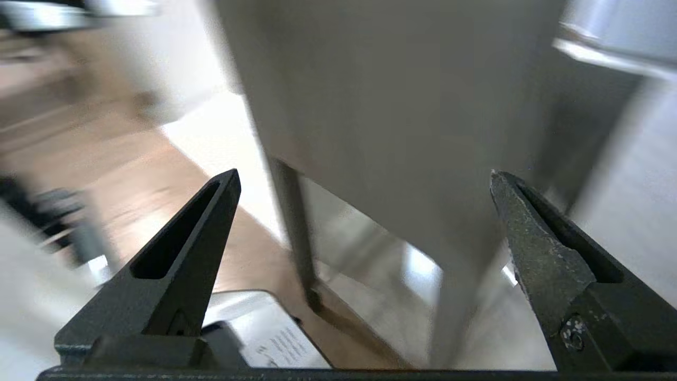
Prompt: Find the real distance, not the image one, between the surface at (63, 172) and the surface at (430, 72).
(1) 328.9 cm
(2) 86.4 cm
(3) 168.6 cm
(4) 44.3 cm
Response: (3)

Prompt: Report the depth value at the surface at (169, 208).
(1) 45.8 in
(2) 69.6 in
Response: (1)

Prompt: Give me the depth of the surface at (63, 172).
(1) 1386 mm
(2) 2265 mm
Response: (1)

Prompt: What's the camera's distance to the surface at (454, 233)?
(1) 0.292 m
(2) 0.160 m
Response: (1)

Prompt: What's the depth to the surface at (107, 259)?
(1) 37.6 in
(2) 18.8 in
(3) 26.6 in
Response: (2)

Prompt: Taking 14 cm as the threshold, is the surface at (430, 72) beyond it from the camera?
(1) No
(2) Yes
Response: (2)

